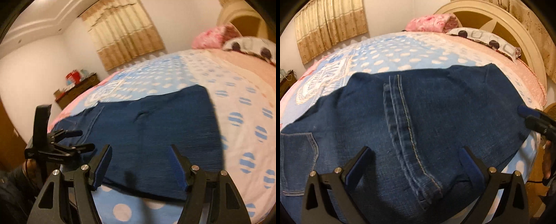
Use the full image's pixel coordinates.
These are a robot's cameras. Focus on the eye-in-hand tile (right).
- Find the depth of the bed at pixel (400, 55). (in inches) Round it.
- around 11 in
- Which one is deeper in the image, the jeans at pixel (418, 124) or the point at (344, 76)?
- the point at (344, 76)
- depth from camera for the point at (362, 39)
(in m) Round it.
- around 1.41 m
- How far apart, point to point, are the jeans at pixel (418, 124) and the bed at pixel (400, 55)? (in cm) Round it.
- around 27 cm
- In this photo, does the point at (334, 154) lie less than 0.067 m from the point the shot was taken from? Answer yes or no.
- no
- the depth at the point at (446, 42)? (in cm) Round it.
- around 44 cm
